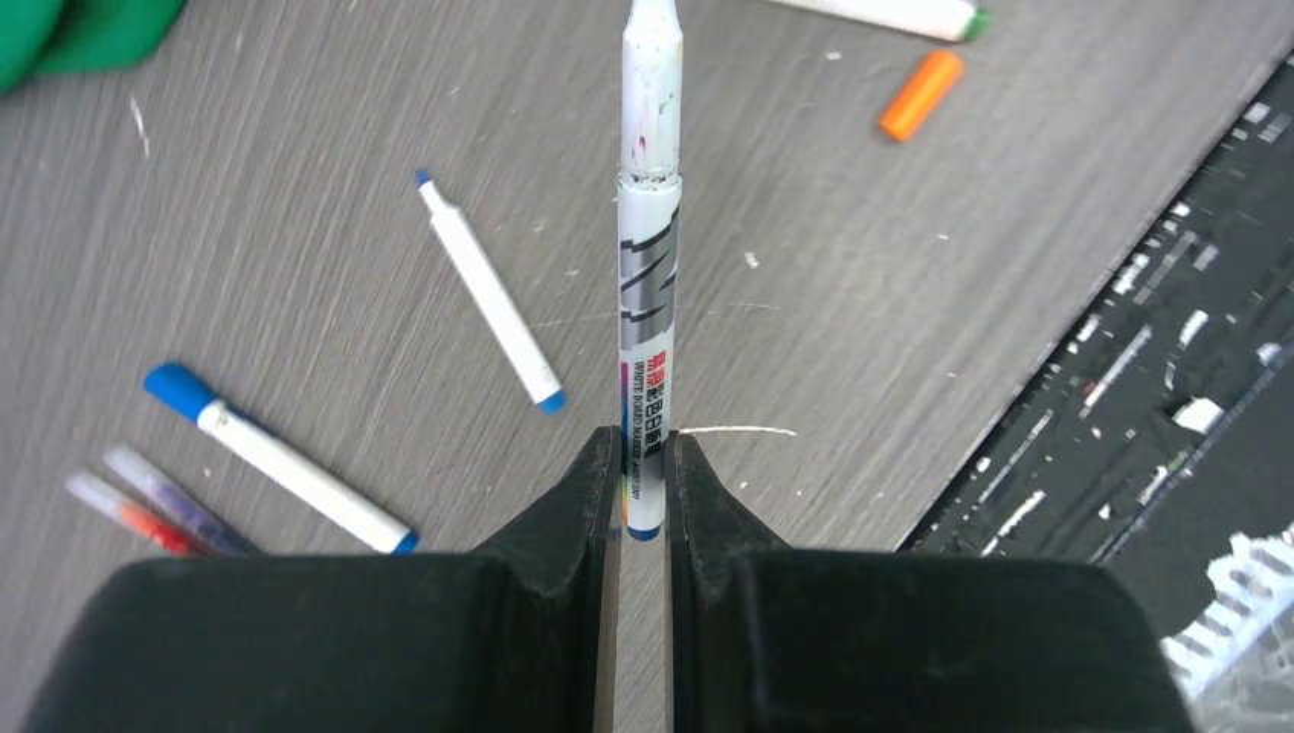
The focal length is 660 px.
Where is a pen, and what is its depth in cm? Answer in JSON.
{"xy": [647, 275], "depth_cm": 10.9}
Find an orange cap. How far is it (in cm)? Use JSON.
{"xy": [920, 93], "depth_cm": 22.7}
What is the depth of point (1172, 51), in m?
0.221
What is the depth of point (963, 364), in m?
0.253
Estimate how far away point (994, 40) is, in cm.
22.9
